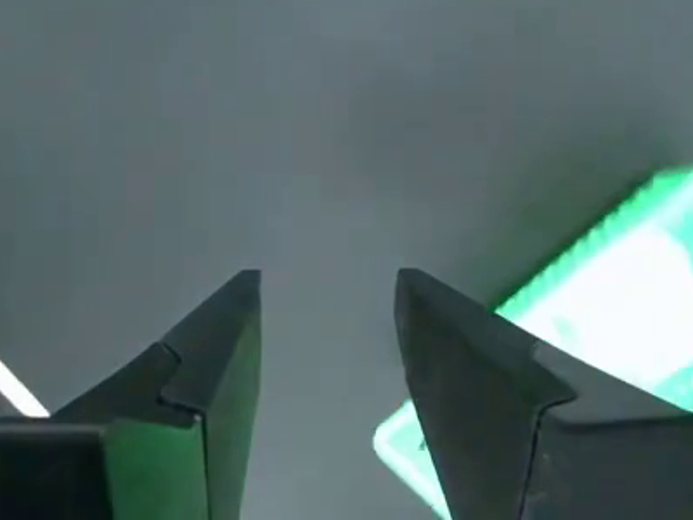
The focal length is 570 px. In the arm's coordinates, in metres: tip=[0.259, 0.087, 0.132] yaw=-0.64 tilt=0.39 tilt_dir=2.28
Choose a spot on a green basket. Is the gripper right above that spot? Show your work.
Green basket: at (657, 304)
Going straight down, the gripper lands at: (443, 168)
Error right in the image ≈ 0.084 m
Error up in the image ≈ -0.046 m
Image right, in the arm's axes = (cos(yaw), sin(yaw)) = (cos(-0.64), sin(-0.64)) = (0.802, -0.597)
Image up, in the arm's axes = (-sin(yaw), cos(yaw)) = (0.597, 0.802)
Move = error right × image right + error up × image up = 0.084 × (0.802, -0.597) + (-0.046) × (0.597, 0.802) = (0.040, -0.087) m
Target = tip + move = (0.259, 0.087) + (0.040, -0.087) = (0.299, 0.000) m
Length of the move = √(0.040² + (-0.087)²) = 0.096 m
Lined up (within 0.02 m)? 0.096 ≥ 0.02, so no
